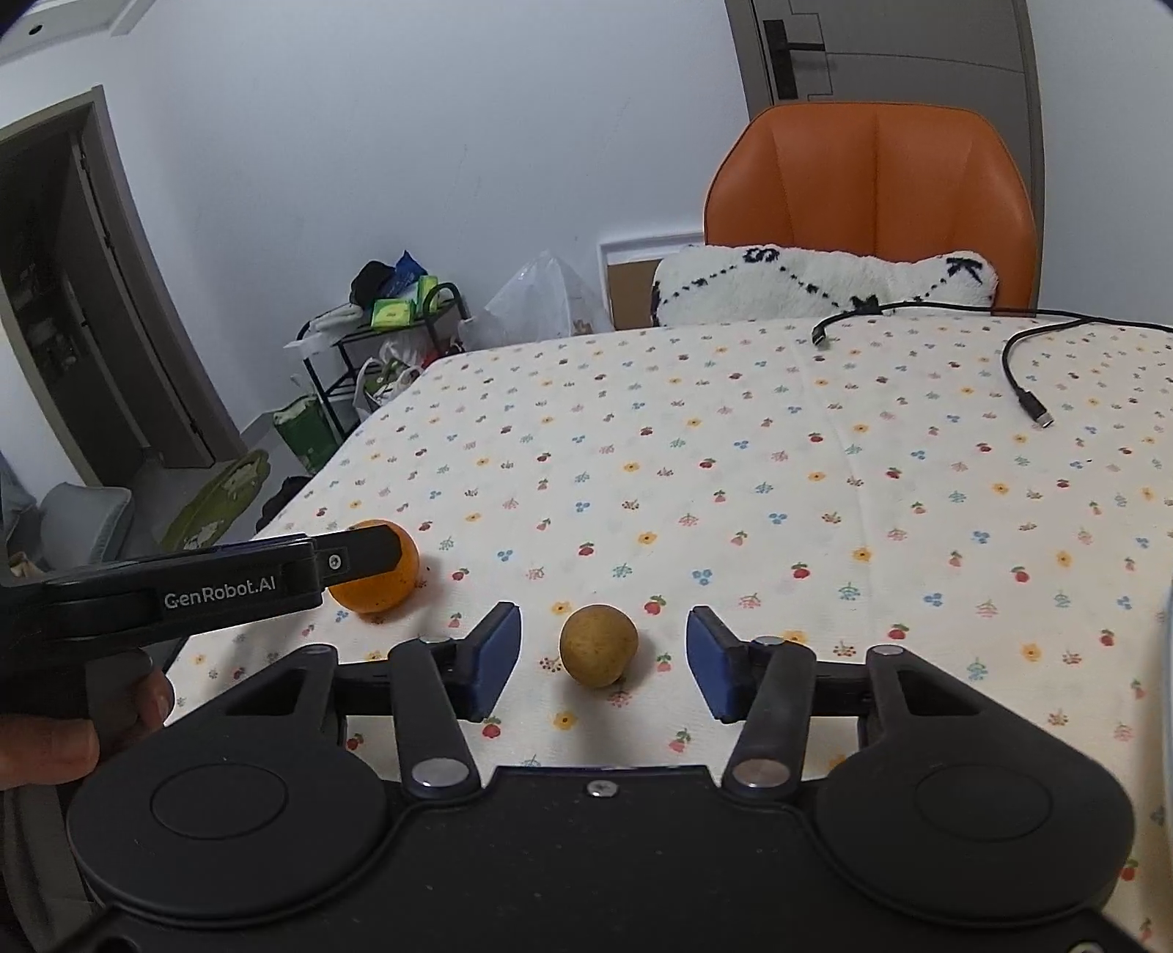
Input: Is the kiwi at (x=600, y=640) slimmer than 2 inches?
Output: Yes
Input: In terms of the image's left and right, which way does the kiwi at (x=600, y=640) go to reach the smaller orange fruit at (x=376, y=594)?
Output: left
